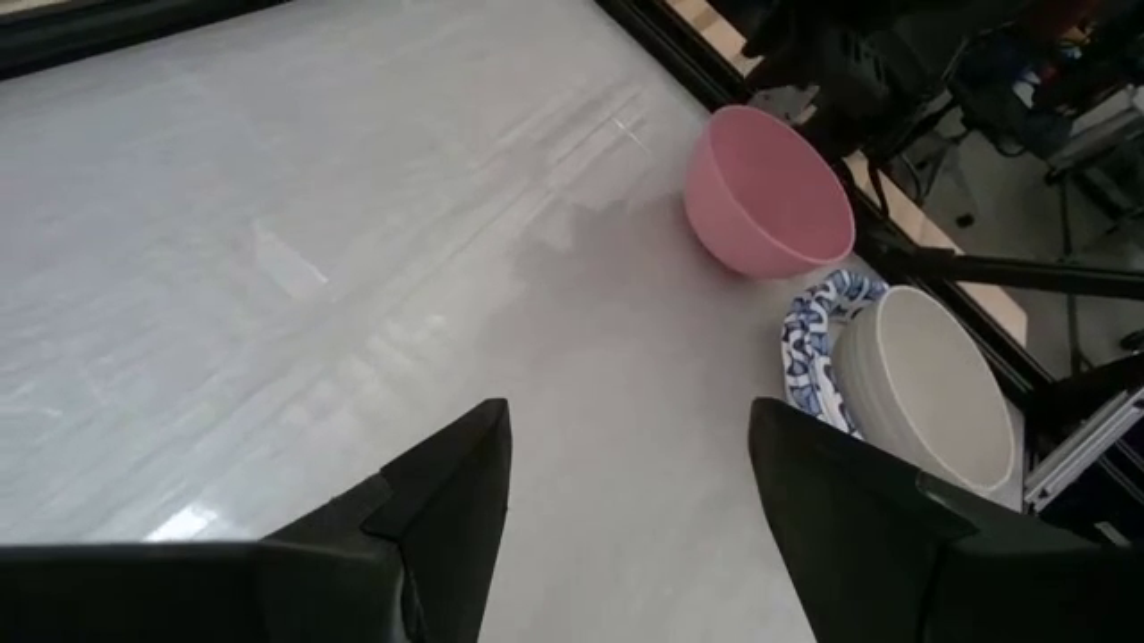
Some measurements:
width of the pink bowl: 13.8 cm.
